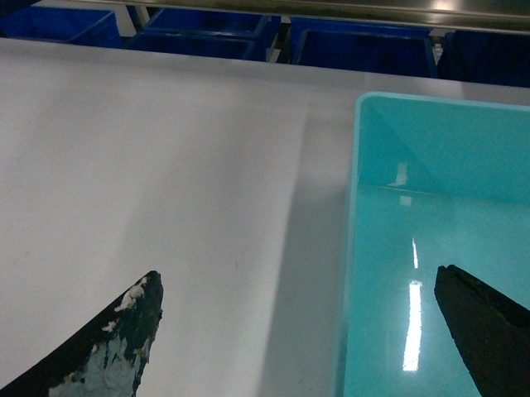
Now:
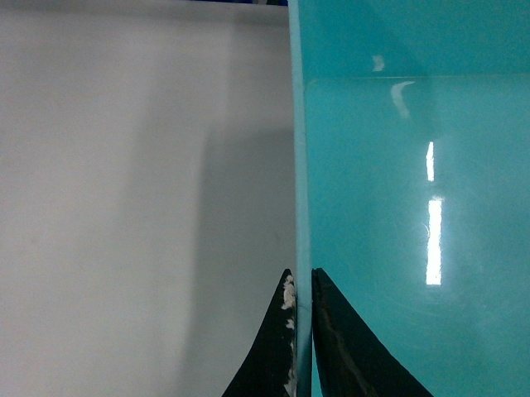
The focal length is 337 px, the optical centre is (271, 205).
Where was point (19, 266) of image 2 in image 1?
[121, 289]
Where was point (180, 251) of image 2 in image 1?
[264, 288]
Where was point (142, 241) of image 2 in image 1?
[229, 275]
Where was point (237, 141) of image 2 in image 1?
[316, 189]
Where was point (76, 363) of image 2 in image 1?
[169, 385]
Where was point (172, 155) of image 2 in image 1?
[257, 198]
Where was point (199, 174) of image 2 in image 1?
[282, 217]
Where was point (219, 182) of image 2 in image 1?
[300, 226]
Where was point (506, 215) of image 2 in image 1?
out of view
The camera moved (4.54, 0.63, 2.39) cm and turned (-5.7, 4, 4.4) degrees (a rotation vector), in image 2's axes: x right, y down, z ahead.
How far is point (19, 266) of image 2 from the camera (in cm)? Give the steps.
In image 1: (121, 289)
Lens distortion: small
With the camera's turn undone = (121, 289) rotated by (5.7, -4, -4.4) degrees = (101, 269)
Shift in x = 101 - 19 = 82 px
Pixels from centre = 101 - 271 = -170 px
Depth = (focal length × move right - pixels from centre × move ahead) / shift = (337 × 4.54 - (-170) × 2.39) / 82 = (1529.98 - (-406.3)) / 82 = 1936.28 / 82 = 23.6 cm
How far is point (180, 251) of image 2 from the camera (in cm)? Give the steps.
In image 1: (264, 288)
Lens distortion: small
With the camera's turn undone = (264, 288) rotated by (5.7, -4, -4.4) degrees = (246, 255)
Shift in x = 246 - 180 = 66 px
Pixels from centre = 246 - 271 = -25 px
Depth = (focal length × move right - pixels from centre × move ahead) / shift = (337 × 4.54 - (-25) × 2.39) / 66 = (1529.98 - (-59.75)) / 66 = 1589.73 / 66 = 24.1 cm
